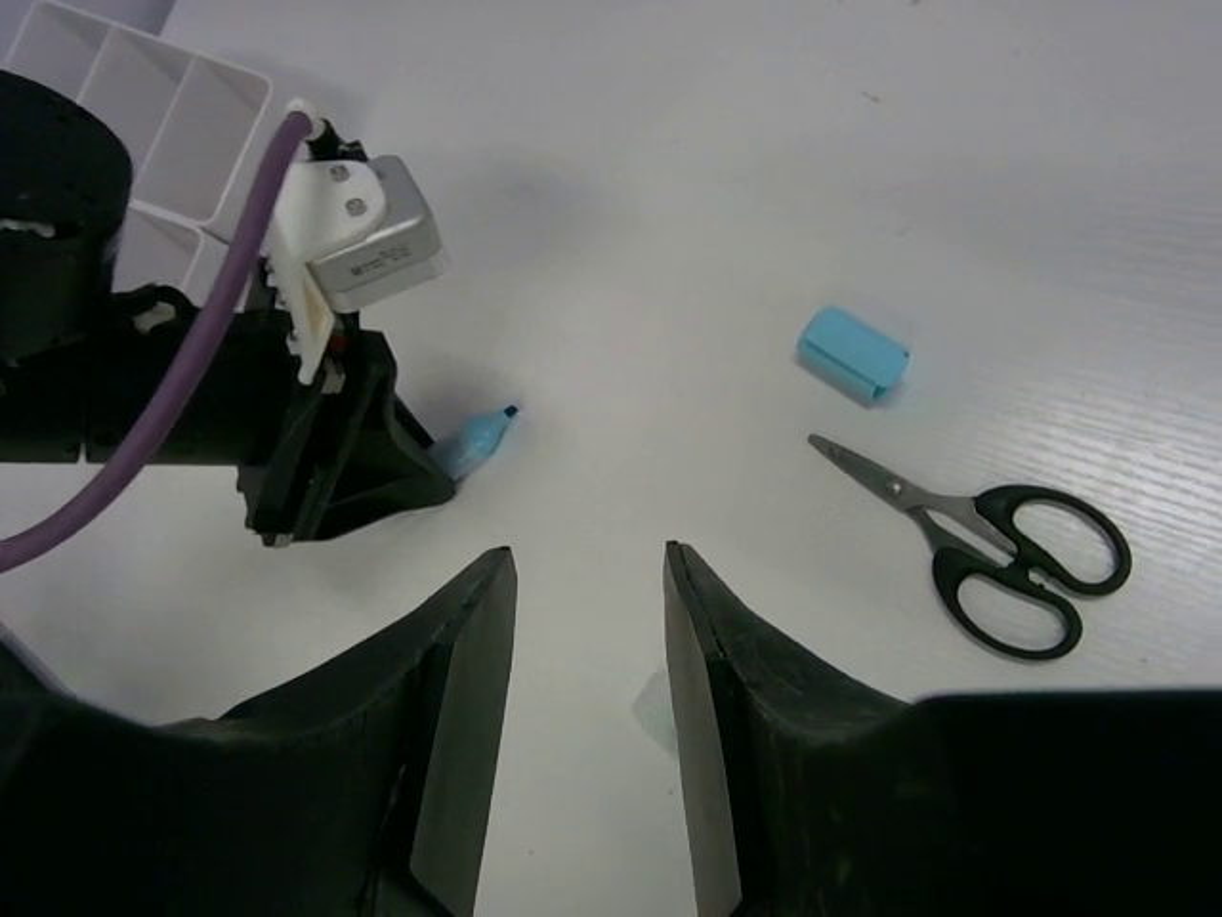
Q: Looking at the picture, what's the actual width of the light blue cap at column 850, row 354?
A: 0.026 m
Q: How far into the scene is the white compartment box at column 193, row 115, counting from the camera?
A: 0.433 m
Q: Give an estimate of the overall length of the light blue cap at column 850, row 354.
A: 0.042 m
